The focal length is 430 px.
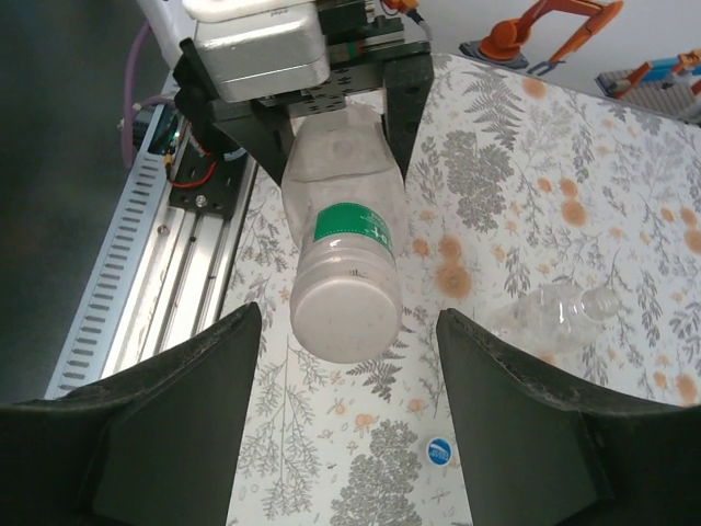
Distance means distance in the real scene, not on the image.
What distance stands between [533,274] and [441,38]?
0.428 m

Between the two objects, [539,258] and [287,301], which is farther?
[539,258]

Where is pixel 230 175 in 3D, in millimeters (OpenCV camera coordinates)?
(-141, -98, 496)

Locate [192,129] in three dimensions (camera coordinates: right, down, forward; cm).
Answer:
(-17.4, -14.3, 46.6)

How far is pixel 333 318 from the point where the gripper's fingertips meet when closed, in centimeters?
0.5

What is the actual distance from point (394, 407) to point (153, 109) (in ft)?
1.457

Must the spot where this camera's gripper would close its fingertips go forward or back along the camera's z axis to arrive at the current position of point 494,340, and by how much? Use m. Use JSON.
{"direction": "back", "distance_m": 0.038}

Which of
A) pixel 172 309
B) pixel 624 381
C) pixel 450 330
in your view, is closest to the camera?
pixel 450 330

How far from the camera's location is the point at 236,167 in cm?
50.1

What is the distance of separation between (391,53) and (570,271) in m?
0.473

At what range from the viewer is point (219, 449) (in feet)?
0.347

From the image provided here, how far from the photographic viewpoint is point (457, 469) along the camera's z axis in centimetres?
44.2

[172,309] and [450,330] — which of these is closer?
[450,330]

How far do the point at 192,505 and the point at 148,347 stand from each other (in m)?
0.373

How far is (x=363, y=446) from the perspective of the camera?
43.1 cm

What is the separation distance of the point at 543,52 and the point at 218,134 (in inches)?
22.17

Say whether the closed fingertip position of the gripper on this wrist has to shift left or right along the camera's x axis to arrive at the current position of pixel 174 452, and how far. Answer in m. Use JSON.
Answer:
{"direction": "left", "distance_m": 0.031}

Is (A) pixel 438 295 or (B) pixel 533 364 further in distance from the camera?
(A) pixel 438 295

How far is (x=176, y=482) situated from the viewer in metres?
0.081

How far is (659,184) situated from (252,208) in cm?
61.0

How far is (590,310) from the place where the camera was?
36.7 centimetres

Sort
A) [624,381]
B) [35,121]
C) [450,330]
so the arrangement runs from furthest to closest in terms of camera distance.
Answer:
[624,381], [35,121], [450,330]

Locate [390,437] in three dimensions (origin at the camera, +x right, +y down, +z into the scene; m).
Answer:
(0.039, 0.180, 0.439)

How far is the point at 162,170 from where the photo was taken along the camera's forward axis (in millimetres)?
487

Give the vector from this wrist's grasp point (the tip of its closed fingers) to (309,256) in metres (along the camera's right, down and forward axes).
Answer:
(-0.014, -0.021, 0.011)

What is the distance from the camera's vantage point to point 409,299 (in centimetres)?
49.7

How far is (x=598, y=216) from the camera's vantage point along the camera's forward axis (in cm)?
60.4
